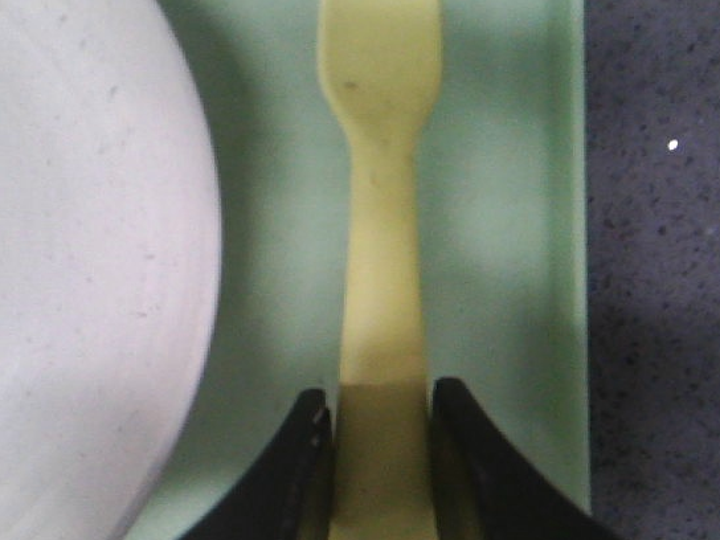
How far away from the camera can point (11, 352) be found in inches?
5.92

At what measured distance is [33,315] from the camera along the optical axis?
0.151 meters

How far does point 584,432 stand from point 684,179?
7.3 centimetres

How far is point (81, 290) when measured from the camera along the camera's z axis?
0.152 metres

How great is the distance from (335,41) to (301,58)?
0.030m

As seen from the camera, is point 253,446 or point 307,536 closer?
point 307,536

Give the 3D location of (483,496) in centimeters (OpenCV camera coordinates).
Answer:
(1.4, 2.6, 7.6)

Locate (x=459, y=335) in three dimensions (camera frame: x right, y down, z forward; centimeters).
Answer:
(2.5, 1.6, 16.0)

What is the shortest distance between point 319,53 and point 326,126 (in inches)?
1.10

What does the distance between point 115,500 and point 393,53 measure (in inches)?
4.19

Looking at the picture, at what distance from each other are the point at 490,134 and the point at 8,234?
4.60 inches

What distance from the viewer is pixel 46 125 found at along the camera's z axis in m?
0.154

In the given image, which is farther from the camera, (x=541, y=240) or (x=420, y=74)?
(x=541, y=240)

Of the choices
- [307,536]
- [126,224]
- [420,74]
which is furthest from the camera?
[126,224]

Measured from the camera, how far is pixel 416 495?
80 millimetres

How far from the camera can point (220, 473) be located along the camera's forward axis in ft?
0.502

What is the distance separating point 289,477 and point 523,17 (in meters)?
0.134

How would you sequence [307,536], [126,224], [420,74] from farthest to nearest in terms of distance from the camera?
1. [126,224]
2. [420,74]
3. [307,536]

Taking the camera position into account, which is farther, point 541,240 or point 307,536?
point 541,240

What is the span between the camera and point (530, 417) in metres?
0.159

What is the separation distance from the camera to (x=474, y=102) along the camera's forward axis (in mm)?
164

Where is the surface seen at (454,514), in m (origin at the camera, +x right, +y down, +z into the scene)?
(0.011, 0.028, 0.075)

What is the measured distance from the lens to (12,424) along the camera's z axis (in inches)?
5.87
